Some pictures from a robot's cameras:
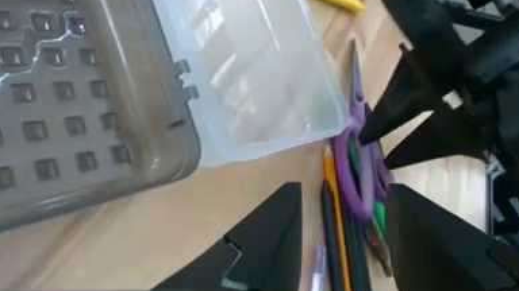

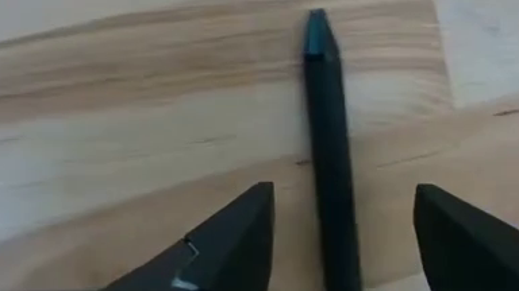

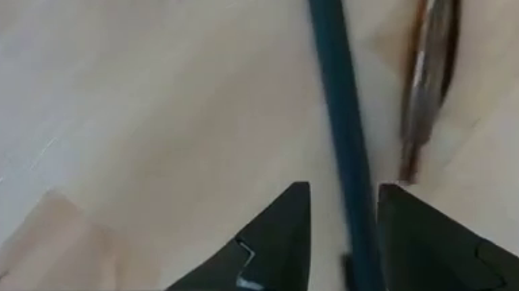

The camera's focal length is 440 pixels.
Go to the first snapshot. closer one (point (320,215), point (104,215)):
point (104,215)
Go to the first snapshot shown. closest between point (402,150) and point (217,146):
point (217,146)
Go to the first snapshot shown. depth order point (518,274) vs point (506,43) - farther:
point (506,43)
